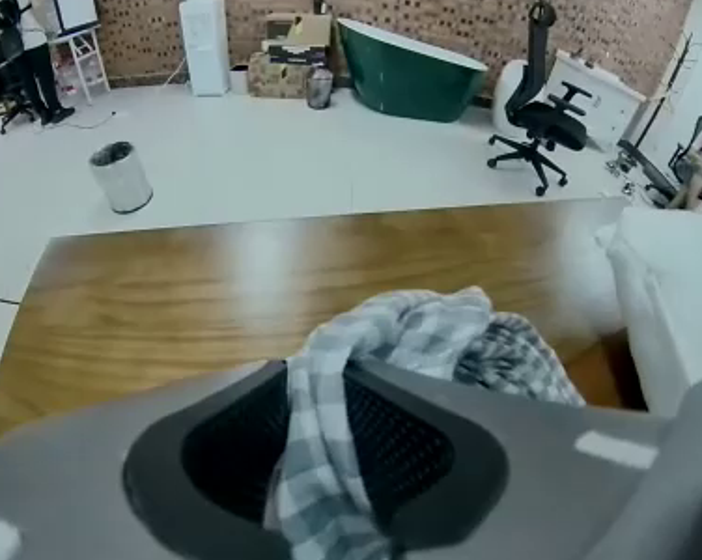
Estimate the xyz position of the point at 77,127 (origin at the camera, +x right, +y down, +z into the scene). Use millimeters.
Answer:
(-2285, -1198, 1483)

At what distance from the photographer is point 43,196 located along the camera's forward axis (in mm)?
1093

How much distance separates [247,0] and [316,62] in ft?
2.881

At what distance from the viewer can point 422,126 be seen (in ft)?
6.769

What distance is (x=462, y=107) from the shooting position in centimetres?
207.0

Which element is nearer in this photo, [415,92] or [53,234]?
[53,234]

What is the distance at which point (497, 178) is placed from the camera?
1798mm

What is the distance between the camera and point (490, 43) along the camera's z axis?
203.3 centimetres

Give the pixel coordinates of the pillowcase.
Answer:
(331, 508)

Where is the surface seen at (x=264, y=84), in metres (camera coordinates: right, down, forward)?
(-0.691, -1.612, 1.917)

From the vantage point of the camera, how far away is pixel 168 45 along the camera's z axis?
172.2 centimetres

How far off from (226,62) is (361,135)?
4.564ft

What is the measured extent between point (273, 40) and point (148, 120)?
1.204m

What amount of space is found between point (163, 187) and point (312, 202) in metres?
0.856

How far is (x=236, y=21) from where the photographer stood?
168.2cm

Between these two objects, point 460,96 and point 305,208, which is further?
point 460,96

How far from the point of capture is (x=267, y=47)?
5.546 feet

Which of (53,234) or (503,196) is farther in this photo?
(503,196)
